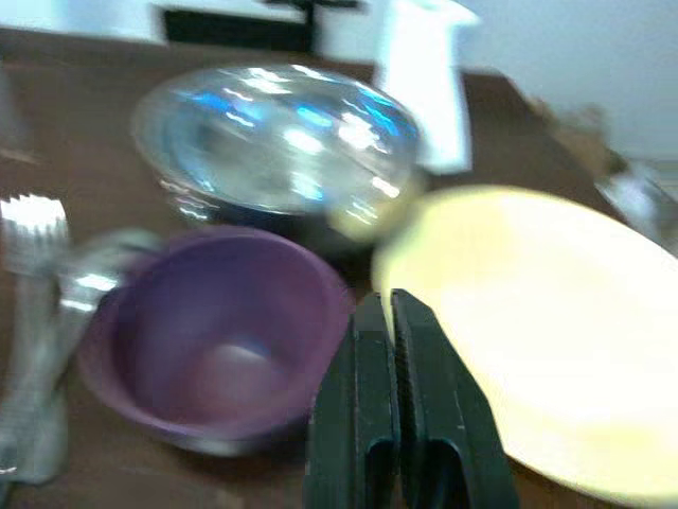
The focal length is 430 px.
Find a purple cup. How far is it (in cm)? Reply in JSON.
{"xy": [213, 347], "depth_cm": 20.9}
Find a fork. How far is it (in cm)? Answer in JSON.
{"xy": [34, 220], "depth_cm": 27.8}
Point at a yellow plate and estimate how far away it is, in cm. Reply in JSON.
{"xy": [537, 326], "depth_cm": 25.5}
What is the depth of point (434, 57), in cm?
36.9
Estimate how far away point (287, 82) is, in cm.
30.8
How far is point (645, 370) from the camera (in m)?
0.235
